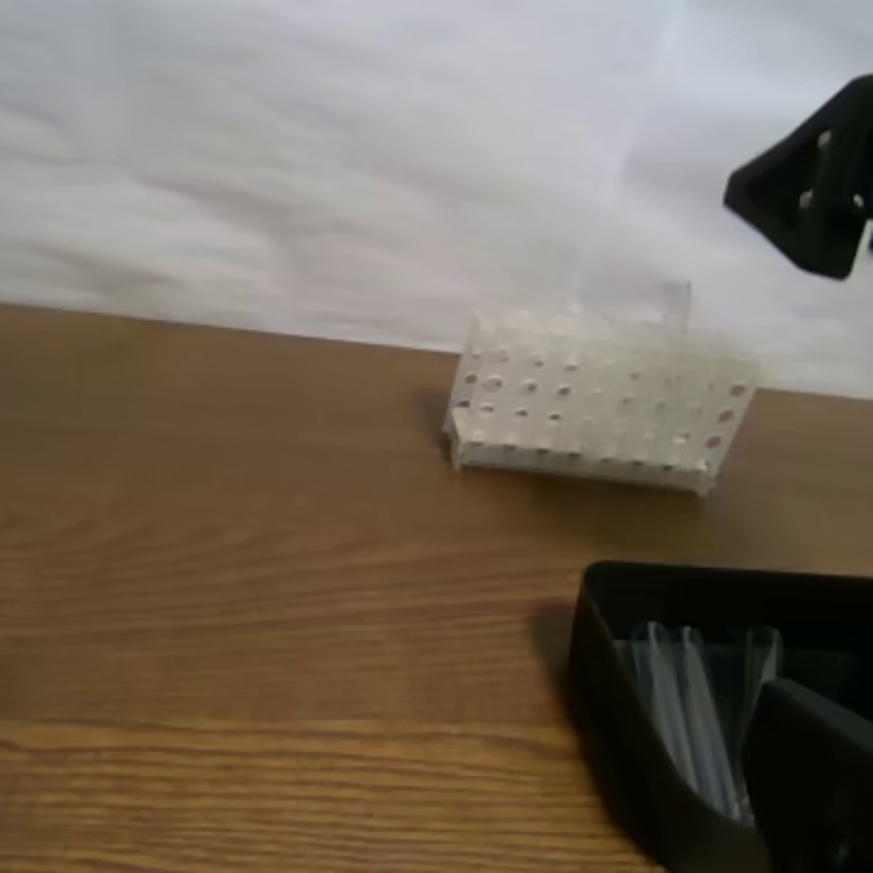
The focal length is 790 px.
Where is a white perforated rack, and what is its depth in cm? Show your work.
Pixel: (602, 398)
Edges: (456, 380), (745, 412)
Apparent size = sqrt((745 - 456)^2 + (412 - 380)^2) = 291 px
Actual size ≈ 18.8 cm
Depth = focal length * actual size / apparent size = 790 * 18.8 / 291 = 51.0 cm
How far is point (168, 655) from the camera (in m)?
0.333
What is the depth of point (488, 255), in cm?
62.8
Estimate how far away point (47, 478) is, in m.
0.425
